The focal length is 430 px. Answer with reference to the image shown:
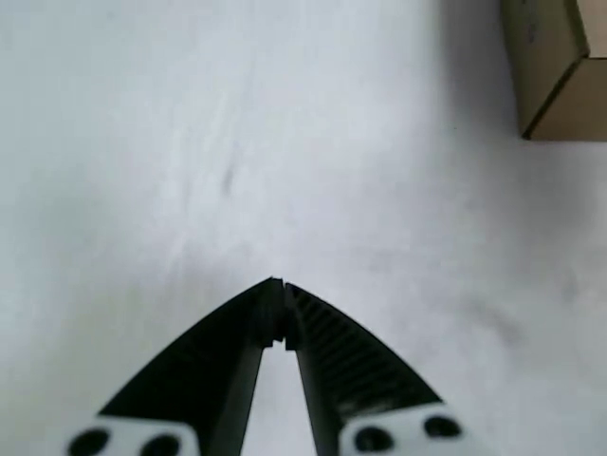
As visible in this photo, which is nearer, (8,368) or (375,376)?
(375,376)

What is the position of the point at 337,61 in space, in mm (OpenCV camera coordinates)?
(18, -88, 227)

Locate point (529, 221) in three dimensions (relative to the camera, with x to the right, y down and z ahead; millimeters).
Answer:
(96, -3, 182)

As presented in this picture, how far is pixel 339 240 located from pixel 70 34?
0.204m

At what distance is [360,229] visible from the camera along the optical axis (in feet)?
0.611

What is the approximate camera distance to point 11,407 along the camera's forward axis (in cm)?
16.6

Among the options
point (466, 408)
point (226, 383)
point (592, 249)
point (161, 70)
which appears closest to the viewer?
point (226, 383)

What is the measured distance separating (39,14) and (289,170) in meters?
0.196

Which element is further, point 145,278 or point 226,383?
point 145,278

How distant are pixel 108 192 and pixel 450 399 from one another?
17.2 cm

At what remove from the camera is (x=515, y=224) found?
0.598 feet

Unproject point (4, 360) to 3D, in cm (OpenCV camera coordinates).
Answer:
(-12.2, 5.4, 17.4)

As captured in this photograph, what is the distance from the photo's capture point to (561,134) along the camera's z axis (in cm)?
19.3

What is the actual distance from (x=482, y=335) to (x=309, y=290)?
69 millimetres

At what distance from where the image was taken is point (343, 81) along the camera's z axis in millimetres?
221

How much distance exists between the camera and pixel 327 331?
0.359 ft

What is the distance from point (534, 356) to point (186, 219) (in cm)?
15.2

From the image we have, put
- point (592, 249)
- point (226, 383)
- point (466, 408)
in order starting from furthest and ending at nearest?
1. point (592, 249)
2. point (466, 408)
3. point (226, 383)

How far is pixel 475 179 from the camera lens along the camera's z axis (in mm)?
193

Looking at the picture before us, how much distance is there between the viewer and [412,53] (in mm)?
226

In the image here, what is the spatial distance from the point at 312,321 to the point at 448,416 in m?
0.044

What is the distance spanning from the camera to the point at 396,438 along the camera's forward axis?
0.073 meters

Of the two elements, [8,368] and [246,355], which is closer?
[246,355]
